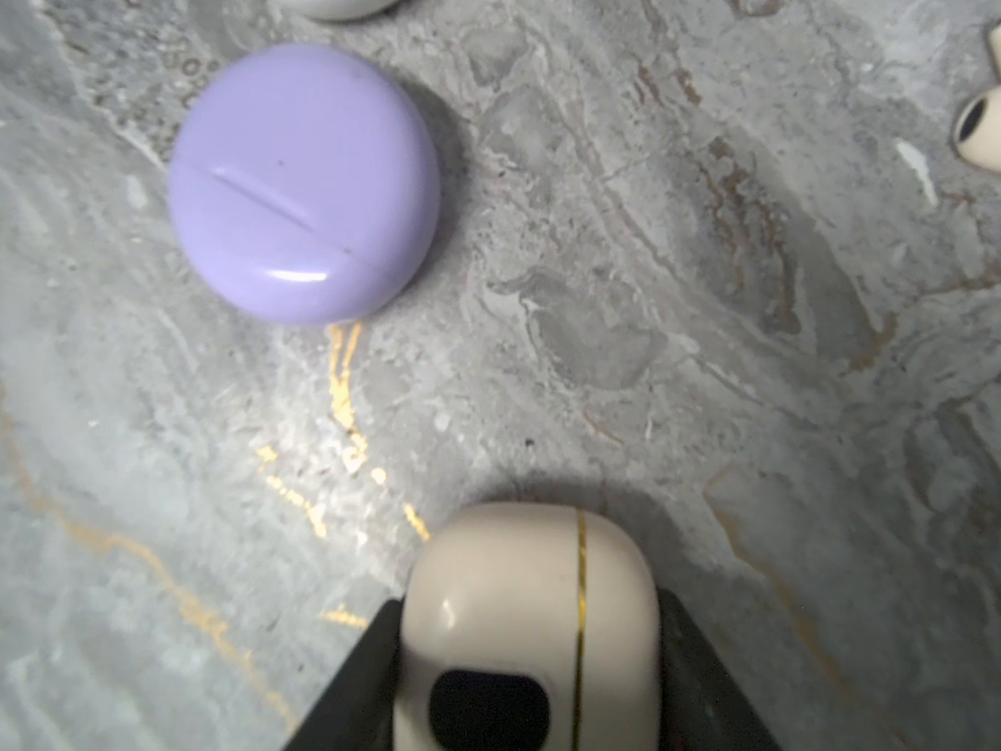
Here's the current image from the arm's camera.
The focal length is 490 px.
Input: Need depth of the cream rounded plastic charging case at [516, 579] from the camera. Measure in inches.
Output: 3.0 in, roughly.
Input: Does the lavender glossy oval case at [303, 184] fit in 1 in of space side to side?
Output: nope
